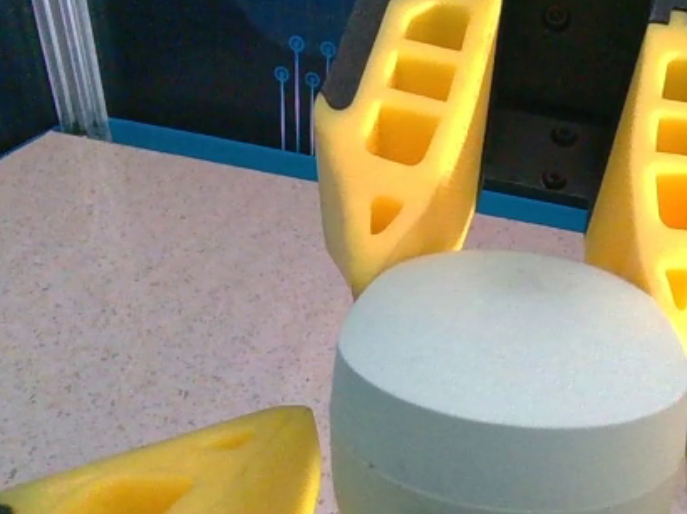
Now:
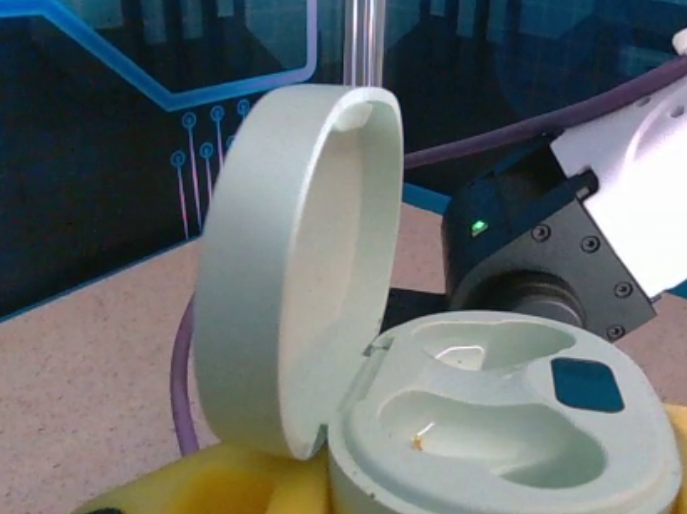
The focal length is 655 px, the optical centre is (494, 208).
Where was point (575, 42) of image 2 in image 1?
out of view
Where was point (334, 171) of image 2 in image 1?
out of view
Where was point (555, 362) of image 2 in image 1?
moved
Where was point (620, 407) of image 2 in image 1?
moved
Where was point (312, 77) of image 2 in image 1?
out of view
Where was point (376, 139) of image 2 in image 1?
moved
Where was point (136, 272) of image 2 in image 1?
out of view
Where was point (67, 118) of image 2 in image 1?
out of view
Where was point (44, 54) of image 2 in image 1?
out of view
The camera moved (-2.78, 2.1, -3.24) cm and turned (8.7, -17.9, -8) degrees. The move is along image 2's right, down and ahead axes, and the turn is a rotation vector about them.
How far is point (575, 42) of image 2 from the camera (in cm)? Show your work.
Match in image 1: out of view, so can't triangulate
Estimated depth ≈ 74.8 cm
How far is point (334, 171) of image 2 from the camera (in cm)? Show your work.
Match in image 1: out of view, so can't triangulate
Estimated depth ≈ 8.7 cm
